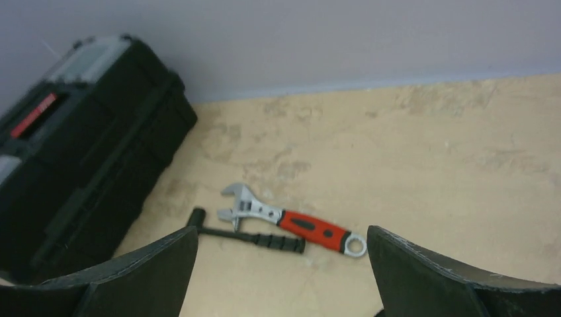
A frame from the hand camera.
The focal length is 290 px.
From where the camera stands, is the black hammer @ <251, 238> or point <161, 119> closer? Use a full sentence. Measured from the camera, the closer of the black hammer @ <251, 238> and point <161, 119> is the black hammer @ <251, 238>.
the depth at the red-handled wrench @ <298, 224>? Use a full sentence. The red-handled wrench @ <298, 224> has a depth from the camera of 42.3 cm.
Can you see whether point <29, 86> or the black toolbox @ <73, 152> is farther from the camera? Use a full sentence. Measured from the camera, the farther of point <29, 86> and the black toolbox @ <73, 152> is point <29, 86>.
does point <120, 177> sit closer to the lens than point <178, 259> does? No.
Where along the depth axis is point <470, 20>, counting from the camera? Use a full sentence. The depth at point <470, 20> is 44.3 cm.
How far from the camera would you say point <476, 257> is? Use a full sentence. The camera sees point <476, 257> at a depth of 35.1 cm.
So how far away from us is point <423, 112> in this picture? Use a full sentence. In this image, the depth of point <423, 112> is roughly 49.8 cm.
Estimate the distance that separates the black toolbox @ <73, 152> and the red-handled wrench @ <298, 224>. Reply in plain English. Straight-line distance, the black toolbox @ <73, 152> to the red-handled wrench @ <298, 224>: 34.4 cm.
